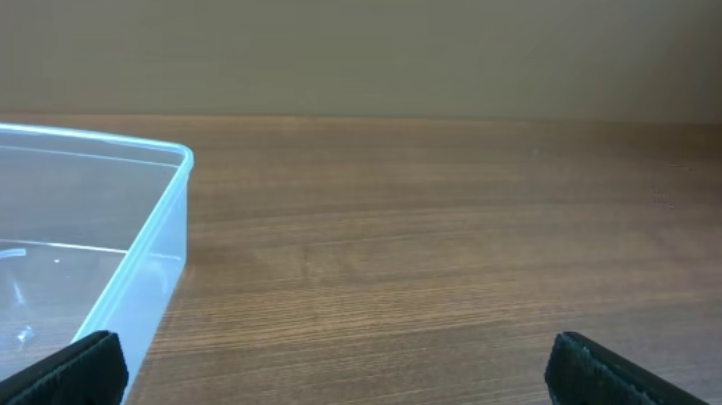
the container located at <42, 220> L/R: left
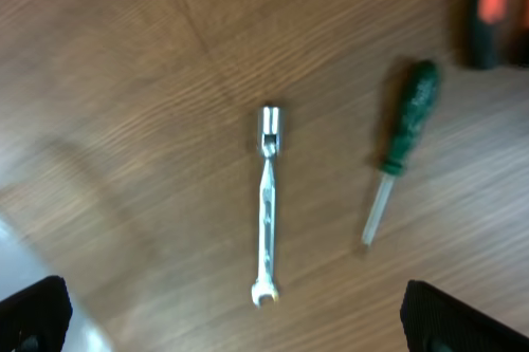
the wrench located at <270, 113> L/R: right
